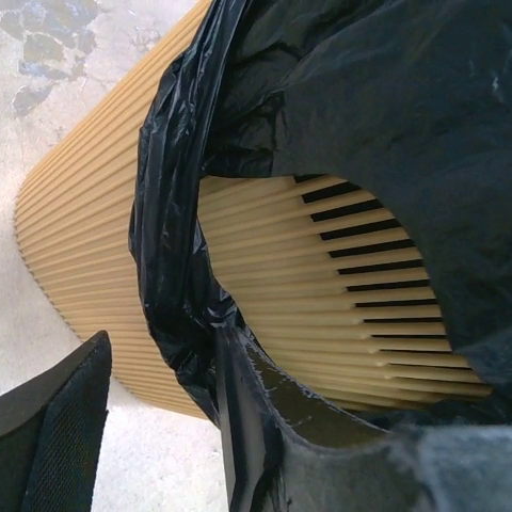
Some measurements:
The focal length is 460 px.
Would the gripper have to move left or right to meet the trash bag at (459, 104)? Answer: right
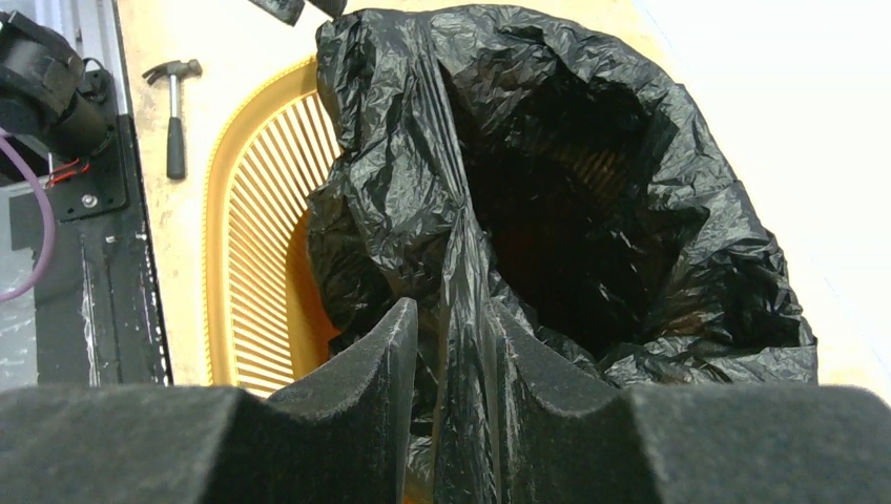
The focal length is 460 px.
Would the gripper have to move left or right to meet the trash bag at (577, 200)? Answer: right
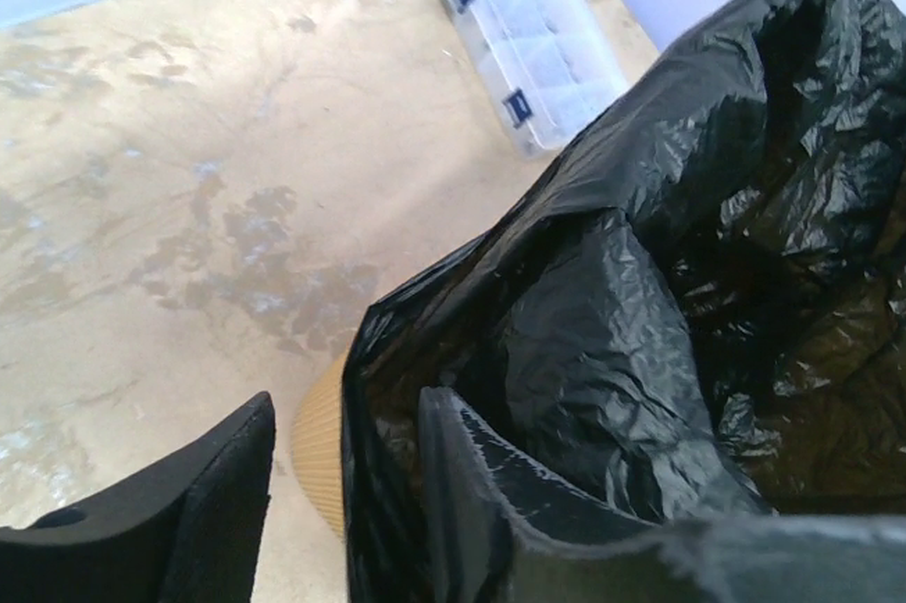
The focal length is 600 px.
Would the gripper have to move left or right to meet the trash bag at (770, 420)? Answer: right
